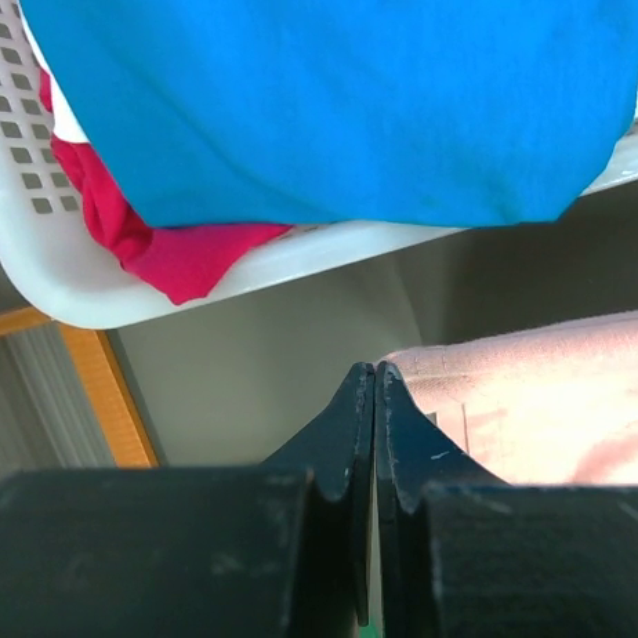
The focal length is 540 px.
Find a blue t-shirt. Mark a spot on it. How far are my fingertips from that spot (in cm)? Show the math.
Where the fingertips would meet: pixel (375, 377), depth ≈ 14.9 cm
Blue t-shirt: pixel (339, 87), depth ≈ 17.1 cm
Ahead = object depth − fingertip depth = 17.1 − 14.9 = 2.2 cm
Right of the fingertips ≈ -1.1 cm
Down from the fingertips ≈ -8.9 cm
Straight-line distance = √(ahead² + right² + down²) = √(2.2² + (-1.1)² + (-8.9)²) = 9.2 cm
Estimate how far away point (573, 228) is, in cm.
29.3
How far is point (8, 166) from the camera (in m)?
0.204
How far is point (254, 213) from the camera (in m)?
0.201
